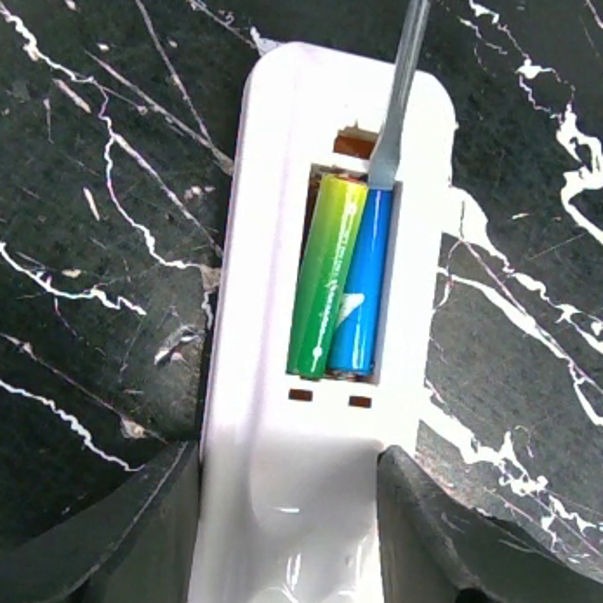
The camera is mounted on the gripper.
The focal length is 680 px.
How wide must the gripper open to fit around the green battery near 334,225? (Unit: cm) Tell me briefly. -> The width of the green battery near 334,225 is 1.0 centimetres.
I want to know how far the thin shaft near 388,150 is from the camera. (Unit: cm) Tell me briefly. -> From the viewpoint of this photo, the thin shaft near 388,150 is 14.6 centimetres away.
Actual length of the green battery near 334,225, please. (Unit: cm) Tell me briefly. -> Measured end to end, the green battery near 334,225 is approximately 4.3 centimetres.
